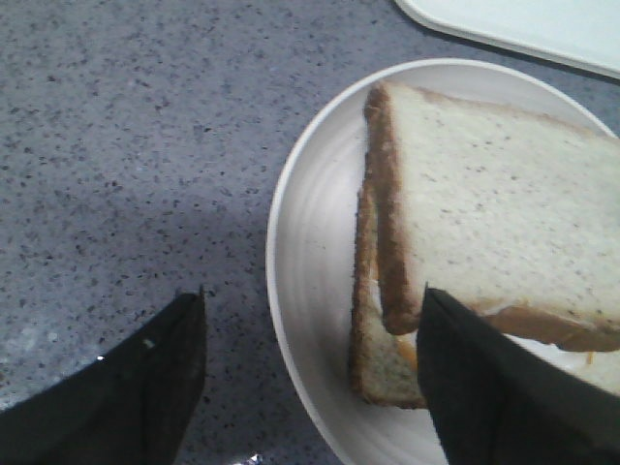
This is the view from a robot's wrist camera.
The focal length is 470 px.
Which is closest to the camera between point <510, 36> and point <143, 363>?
Point <143, 363> is the nearer one.

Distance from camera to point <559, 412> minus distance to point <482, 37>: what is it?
About -0.192 m.

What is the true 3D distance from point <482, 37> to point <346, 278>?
Best guess: 0.155 m.

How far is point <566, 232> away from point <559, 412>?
About 0.137 m apart.

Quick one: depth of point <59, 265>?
Somewhere near 0.183 m.

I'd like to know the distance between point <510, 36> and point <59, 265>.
Best guess: 0.248 m.

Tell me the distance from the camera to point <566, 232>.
0.185 m or so.

